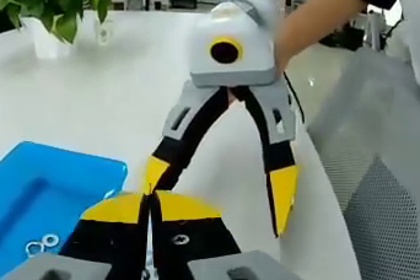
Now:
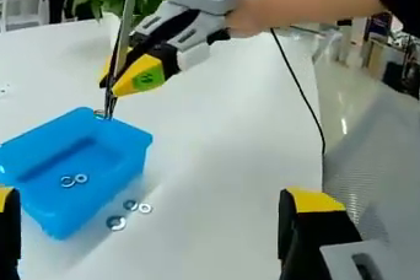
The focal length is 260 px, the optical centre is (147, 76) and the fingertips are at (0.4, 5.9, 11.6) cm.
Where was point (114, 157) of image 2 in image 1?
[79, 199]
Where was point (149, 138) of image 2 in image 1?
[123, 168]
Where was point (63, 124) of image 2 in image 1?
[6, 170]
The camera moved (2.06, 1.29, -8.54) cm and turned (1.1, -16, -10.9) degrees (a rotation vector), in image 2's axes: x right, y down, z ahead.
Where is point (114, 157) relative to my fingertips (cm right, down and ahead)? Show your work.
Same point in image 1: (79, 199)
Lens distortion: too large to triangulate
Depth by eye ≈ 34.0 cm
Right of the camera ≈ -4.4 cm
Down from the camera ≈ 11.1 cm
From the fingertips = (right, down, depth) − fingertips = (-4.4, 11.1, 34.0) − (0.4, 5.9, 11.6) = (-4.8, 5.2, 22.4) cm
Between the fingers? no
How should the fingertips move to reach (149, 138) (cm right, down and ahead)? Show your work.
Same point in image 1: (123, 168)
Lens distortion: small
With the camera's turn undone = (123, 168) rotated by (-1.1, 16, 10.9) degrees = (178, 175)
Shift in y = 175 − 138 = 37 px
Pixels from centre = 175 − 76 = 99 px
Depth = (focal length × move down − pixels from centre × move ahead) ÷ shift = (260 × 1.29 − 99 × (-8.54)) ÷ 37 = (335.4 − (-845.46)) ÷ 37 = 1180.86 ÷ 37 = 31.9 cm
Right of the camera = (x − centre x) × depth ÷ focal length = (149 − 147) × 31.9 ÷ 260 = 0.2 cm
Down from the camera = (y − centre y) × depth ÷ focal length = (138 − 76) × 31.9 ÷ 260 = 7.6 cm
From the fingertips = (right, down, depth) − fingertips = (0.2, 7.6, 31.9) − (0.4, 5.9, 11.6) = (-0.2, 1.7, 20.3) cm
Between the fingers? no
